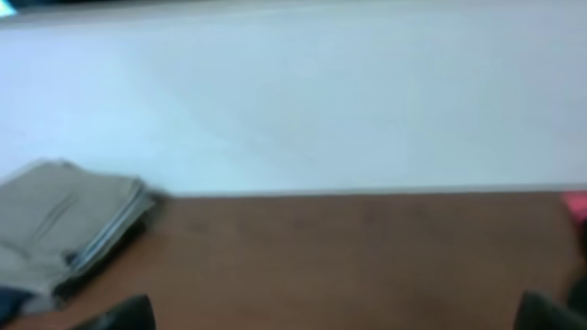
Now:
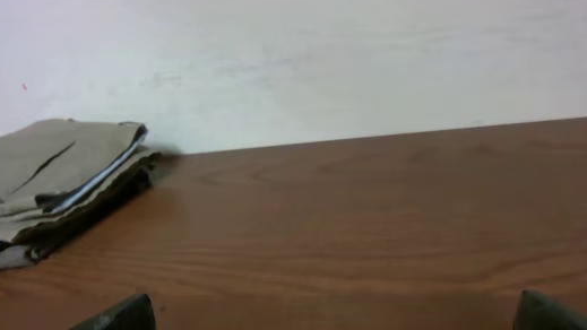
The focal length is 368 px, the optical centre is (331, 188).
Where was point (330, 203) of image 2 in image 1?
[301, 262]
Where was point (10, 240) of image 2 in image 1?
[41, 290]
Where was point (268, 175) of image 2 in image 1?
[250, 228]
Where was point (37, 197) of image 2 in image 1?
[64, 255]
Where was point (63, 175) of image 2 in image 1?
[77, 229]
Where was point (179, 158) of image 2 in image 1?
[169, 203]
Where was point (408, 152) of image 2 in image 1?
[362, 213]
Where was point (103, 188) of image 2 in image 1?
[114, 242]
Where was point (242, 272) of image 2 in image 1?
[238, 323]
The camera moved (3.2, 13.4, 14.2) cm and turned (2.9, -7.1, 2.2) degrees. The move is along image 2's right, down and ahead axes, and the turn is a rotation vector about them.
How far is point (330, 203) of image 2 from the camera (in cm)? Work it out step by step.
In image 1: (301, 262)
Lens distortion: small
Without the rotation = (301, 262) rotated by (-2.9, 7.1, -2.2) degrees = (350, 282)
Shift in y = 282 - 203 = 79 px
Pixels from centre = 282 - 188 = 94 px
Depth = (focal length × move down - pixels from centre × move ahead) / shift = (368 × 13.4 - 94 × 14.2) / 79 = (4931.2 - 1334.8) / 79 = 3596.4 / 79 = 45.5 cm
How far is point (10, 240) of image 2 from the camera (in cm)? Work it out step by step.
In image 1: (41, 290)
Lens distortion: small
Without the rotation = (41, 290) rotated by (-2.9, 7.1, -2.2) degrees = (109, 311)
Shift in x = 109 - 10 = 99 px
Pixels from centre = 109 - 331 = -222 px
Depth = (focal length × move right - pixels from centre × move ahead) / shift = (368 × 3.2 - (-222) × 14.2) / 99 = (1177.6 - (-3152.4)) / 99 = 4330 / 99 = 43.7 cm
